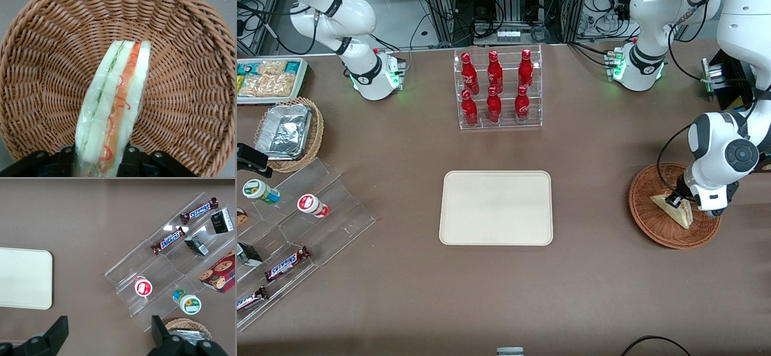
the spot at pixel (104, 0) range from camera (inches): 6.8
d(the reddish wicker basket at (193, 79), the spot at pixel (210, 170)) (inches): 4.3
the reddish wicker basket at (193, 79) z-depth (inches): 7.9
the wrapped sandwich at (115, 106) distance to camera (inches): 5.0
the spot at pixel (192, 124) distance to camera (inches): 8.2
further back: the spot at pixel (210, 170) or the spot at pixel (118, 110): spot at pixel (210, 170)
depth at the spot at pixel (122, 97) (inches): 5.2
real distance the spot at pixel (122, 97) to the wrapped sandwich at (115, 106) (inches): 0.4
